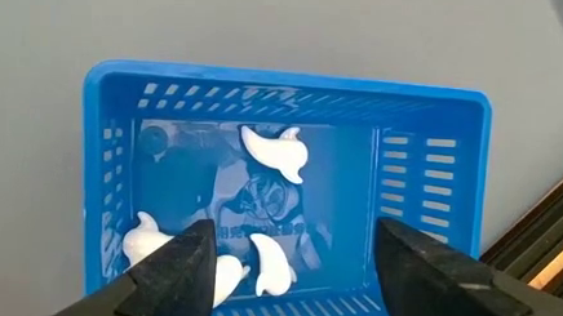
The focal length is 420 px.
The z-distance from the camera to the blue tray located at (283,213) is 20.4 cm.
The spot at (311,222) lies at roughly 21.0 cm from the camera.
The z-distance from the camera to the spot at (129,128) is 17.1 cm.
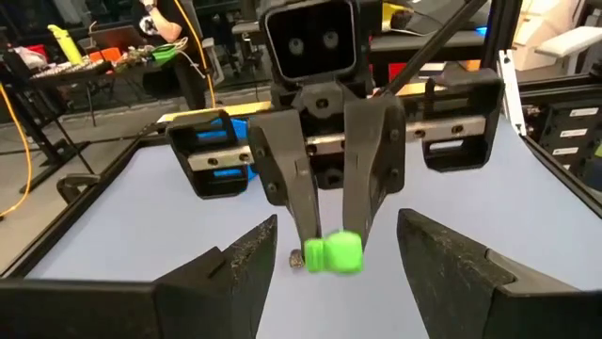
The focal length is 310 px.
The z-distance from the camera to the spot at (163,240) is 42.0 cm.
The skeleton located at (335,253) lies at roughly 9.6 cm from the camera.
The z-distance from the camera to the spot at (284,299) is 32.1 cm.
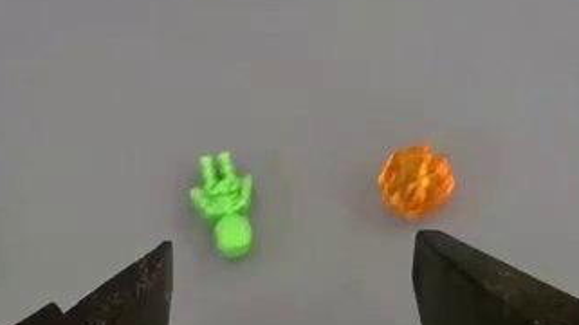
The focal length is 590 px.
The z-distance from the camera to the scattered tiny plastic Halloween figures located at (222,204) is 18.8 cm.
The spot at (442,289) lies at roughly 9.4 cm from the camera.
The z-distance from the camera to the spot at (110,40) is 22.7 cm.
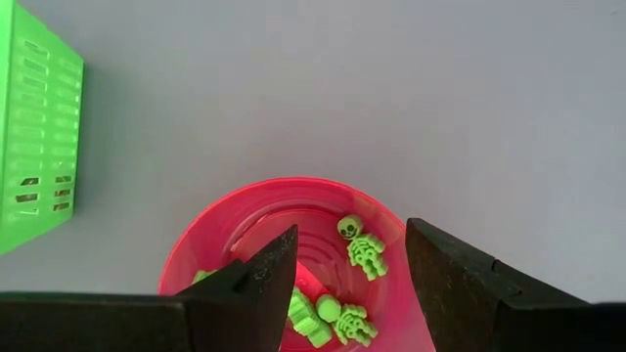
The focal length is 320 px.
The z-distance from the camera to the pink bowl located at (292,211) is 17.0 cm.
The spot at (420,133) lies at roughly 17.7 cm from the camera.
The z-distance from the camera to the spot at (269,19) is 17.4 cm.
